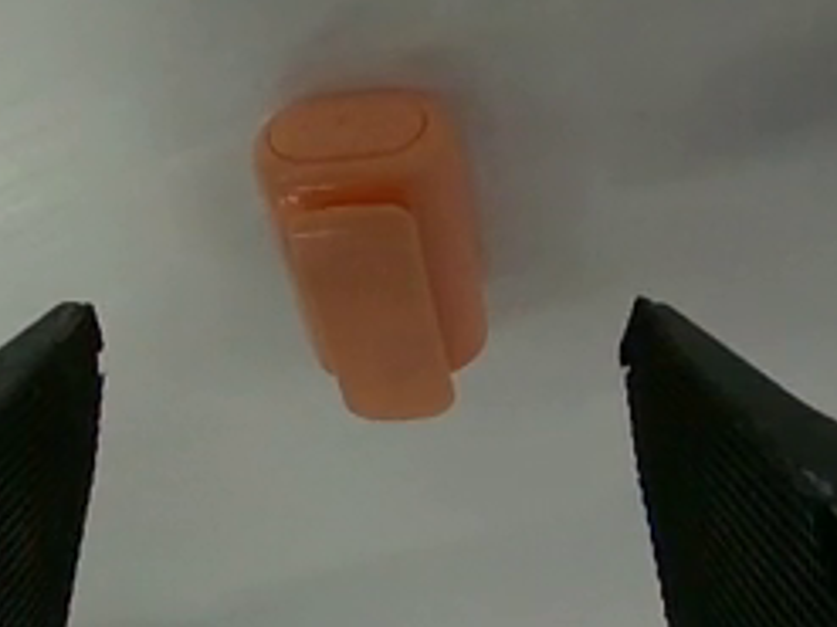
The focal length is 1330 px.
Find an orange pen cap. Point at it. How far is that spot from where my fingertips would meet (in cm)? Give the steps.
Where the fingertips would meet: at (356, 341), depth ~ 14.9 cm
Orange pen cap: at (360, 171), depth ~ 15.1 cm
Forward = object depth - fingertip depth = 15.1 - 14.9 = 0.2 cm
Right of the fingertips ~ 0.0 cm
Down from the fingertips ~ -1.9 cm
Distance = sqrt(forward**2 + right**2 + down**2) = sqrt(0.2**2 + 0.0**2 + (-1.9)**2) = 1.9 cm
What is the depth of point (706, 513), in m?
0.116
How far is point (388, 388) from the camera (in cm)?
17.1
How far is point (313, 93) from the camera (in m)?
0.158
